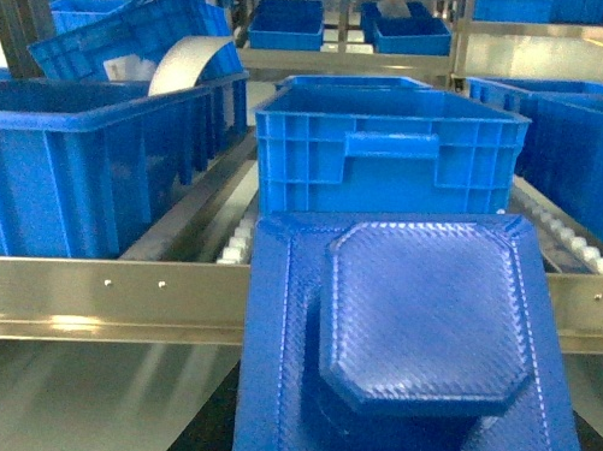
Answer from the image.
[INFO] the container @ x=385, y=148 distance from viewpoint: 534 millimetres.
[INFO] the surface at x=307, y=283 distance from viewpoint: 66 millimetres.
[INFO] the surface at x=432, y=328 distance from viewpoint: 59 millimetres.
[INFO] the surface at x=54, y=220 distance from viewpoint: 522 millimetres.
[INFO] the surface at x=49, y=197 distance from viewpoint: 512 millimetres.
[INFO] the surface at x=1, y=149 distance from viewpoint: 497 millimetres.
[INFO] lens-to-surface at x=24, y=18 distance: 1135 millimetres.
